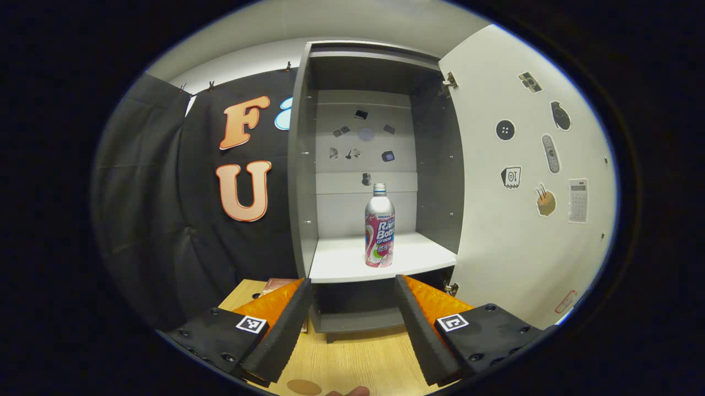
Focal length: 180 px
(1) Range to the white shelf located at (341, 263)? (in centimeters)
Solution: about 39.4 cm
(2) Checking: how far is the spot at pixel (221, 291) from my camera right now? (in centimeters)
Solution: about 74.5 cm
(3) How far does the spot at pixel (238, 274) lie from the point of view of this shot? (in centimeters)
Solution: about 79.7 cm
(4) What's the distance from my viewpoint to the spot at pixel (294, 74)? (in centimeters)
Solution: about 77.0 cm
(5) Say the depth of the spot at pixel (211, 271). (in centimeters)
Solution: about 73.6 cm
(6) Please give distance of the white shelf located at (341, 263) from the spot at pixel (238, 274). (in centimeters)
Solution: about 81.7 cm
(7) distance from the spot at pixel (294, 74) to the spot at pixel (221, 291)? (in centimeters)
Solution: about 160.7 cm
